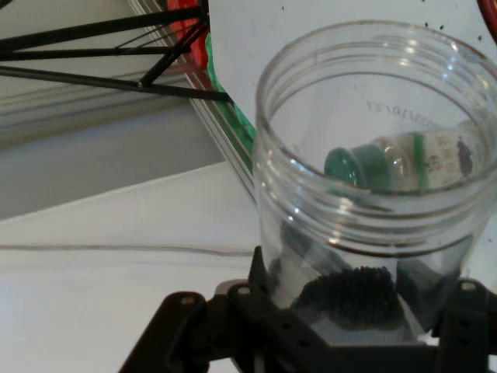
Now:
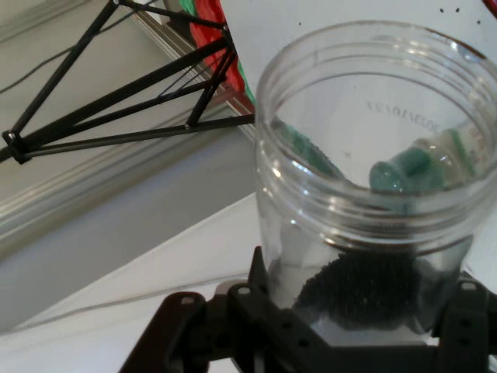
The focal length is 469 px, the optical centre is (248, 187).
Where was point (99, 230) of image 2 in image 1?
[16, 169]
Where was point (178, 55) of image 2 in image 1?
[144, 11]
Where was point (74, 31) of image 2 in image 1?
out of view
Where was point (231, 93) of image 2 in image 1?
[192, 67]
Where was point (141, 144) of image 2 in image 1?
[84, 92]
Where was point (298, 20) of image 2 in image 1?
[281, 7]
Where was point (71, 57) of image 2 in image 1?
out of view
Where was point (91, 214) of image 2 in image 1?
[11, 151]
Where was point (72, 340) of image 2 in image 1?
out of view
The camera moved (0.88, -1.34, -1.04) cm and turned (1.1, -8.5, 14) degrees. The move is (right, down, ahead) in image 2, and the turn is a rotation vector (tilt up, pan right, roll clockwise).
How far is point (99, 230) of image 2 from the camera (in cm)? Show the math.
In image 1: (16, 169)
Lens distortion: small
Corrected for the turn = (16, 169) rotated by (-1.1, 8.5, -14) degrees = (100, 224)
Disparity in y = 224 - 230 = -6 px, too small to triangulate
Depth ≈ 101.7 cm
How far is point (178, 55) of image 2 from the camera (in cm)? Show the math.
In image 1: (144, 11)
Lens distortion: small
Corrected for the turn = (144, 11) rotated by (-1.1, 8.5, -14) degrees = (178, 47)
Disparity in y = 47 - 55 = -8 px, too small to triangulate
Depth ≈ 143.7 cm
